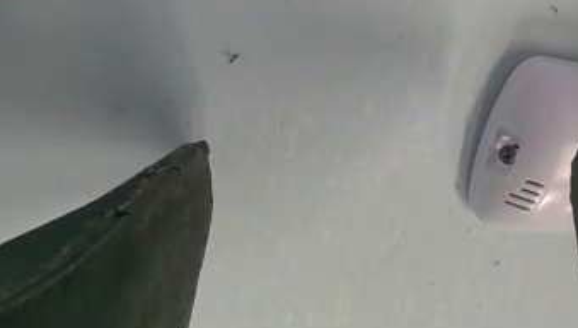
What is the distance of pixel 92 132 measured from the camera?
0.489 ft

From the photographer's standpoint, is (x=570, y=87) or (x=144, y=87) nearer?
(x=144, y=87)

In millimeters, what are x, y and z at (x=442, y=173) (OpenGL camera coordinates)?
(38, -2, -180)

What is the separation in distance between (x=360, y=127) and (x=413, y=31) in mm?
25

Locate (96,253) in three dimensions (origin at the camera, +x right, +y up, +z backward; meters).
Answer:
(-0.023, -0.011, -0.098)

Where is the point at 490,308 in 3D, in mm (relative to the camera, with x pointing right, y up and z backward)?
(57, -40, -207)

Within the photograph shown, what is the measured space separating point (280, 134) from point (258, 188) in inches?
0.54

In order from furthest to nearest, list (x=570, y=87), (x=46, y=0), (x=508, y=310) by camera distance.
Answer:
(x=508, y=310)
(x=570, y=87)
(x=46, y=0)

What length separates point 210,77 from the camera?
150 mm

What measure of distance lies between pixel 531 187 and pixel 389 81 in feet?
0.140

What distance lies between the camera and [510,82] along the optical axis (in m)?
0.172

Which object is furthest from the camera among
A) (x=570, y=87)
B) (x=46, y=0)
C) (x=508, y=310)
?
(x=508, y=310)

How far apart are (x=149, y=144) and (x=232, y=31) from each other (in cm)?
2.8

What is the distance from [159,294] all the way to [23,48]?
0.051 meters

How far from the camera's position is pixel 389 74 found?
0.162m

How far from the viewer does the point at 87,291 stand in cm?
9.7

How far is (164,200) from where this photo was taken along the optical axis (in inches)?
4.88

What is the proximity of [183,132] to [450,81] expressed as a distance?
0.202 feet

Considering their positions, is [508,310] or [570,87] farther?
[508,310]

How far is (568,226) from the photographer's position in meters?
0.174

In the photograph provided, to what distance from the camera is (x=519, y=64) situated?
17.1 cm

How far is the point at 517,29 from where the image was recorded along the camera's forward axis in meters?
0.166
